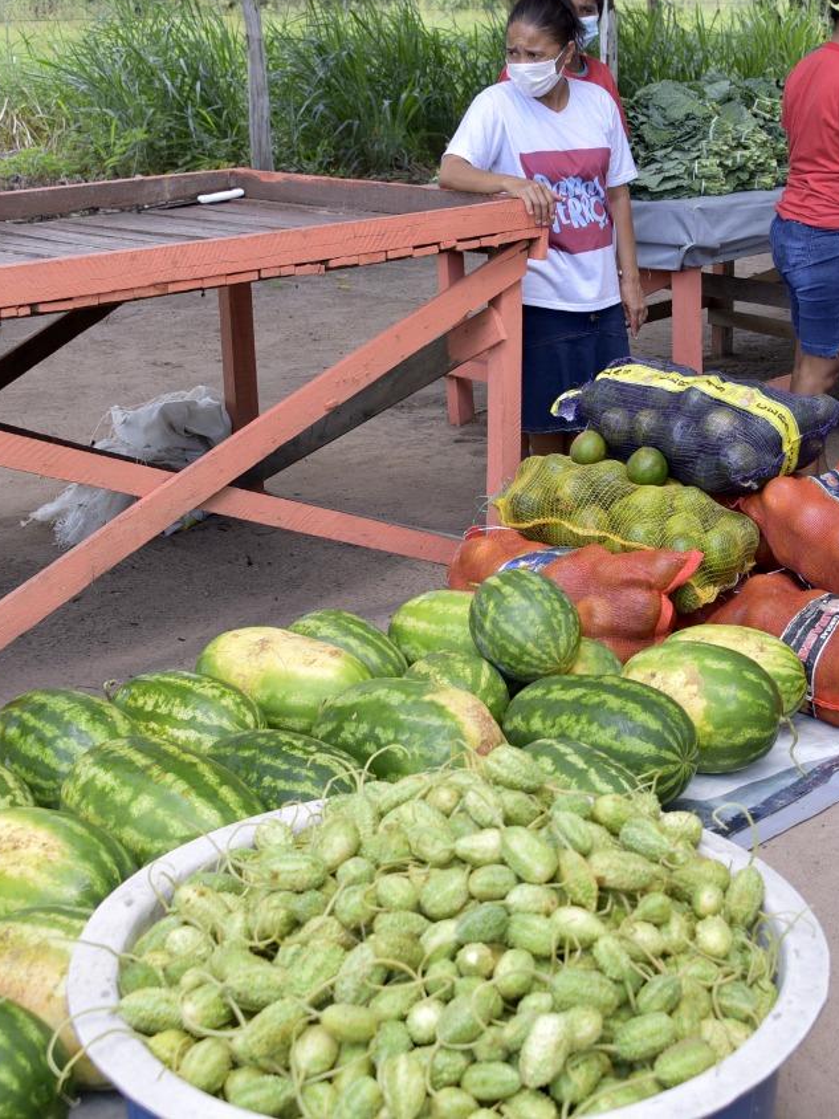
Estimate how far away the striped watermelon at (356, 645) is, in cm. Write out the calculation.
Endpoints: (304, 615), (405, 672)
Actual size ≈ 28.6 cm
Size in pixels = √((405 − 304)² + (672 − 615)²) = 116 px
Focal length ≈ 1520 px
Depth = focal length × actual size ÷ size in pixels = 1520 × 28.6 ÷ 116 = 374.8 cm
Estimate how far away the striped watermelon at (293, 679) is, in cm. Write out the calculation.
Endpoints: (210, 642), (316, 721)
Actual size ≈ 30.7 cm
Size in pixels = √((316 − 210)² + (721 − 642)²) = 132 px
Depth = focal length × actual size ÷ size in pixels = 1520 × 30.7 ÷ 132 = 353.5 cm
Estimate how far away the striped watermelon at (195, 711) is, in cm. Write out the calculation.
Endpoints: (118, 685), (257, 730)
Actual size ≈ 32.2 cm
Size in pixels = √((257 − 118)² + (730 − 685)²) = 146 px
Depth = focal length × actual size ÷ size in pixels = 1520 × 32.2 ÷ 146 = 335.2 cm
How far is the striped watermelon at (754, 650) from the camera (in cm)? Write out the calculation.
Endpoints: (678, 630), (800, 710)
Actual size ≈ 36.5 cm
Size in pixels = √((800 − 678)² + (710 − 630)²) = 146 px
Depth = focal length × actual size ÷ size in pixels = 1520 × 36.5 ÷ 146 = 380.0 cm
